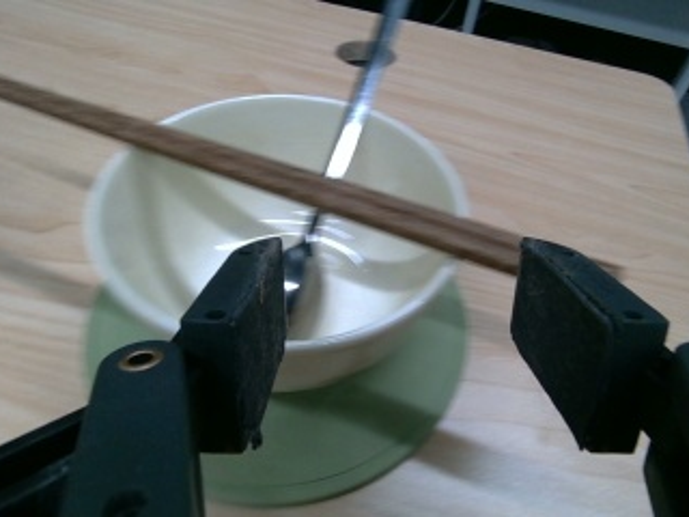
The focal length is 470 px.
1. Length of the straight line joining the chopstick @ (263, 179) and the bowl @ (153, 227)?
roughly 5.4cm
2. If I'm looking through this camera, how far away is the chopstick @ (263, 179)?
I'd estimate 14.9cm.
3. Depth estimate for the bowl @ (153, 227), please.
The camera is 17.6cm from the bowl @ (153, 227).
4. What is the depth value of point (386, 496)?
Depth: 16.0cm.
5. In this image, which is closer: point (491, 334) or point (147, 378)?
Point (147, 378) sits closer.
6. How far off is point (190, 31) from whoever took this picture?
Roughly 38.8cm from the viewpoint.
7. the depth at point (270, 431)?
Approximately 16.8cm.
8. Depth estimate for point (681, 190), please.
I'd say 28.4cm.
